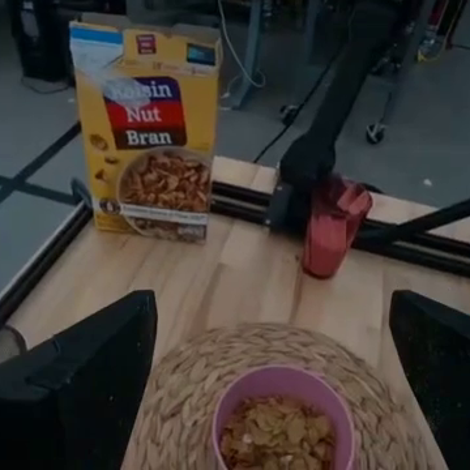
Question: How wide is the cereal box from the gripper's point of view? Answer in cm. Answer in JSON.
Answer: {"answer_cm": 20.1}

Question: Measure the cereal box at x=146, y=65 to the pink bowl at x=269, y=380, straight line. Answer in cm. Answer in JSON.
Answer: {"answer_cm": 44.1}

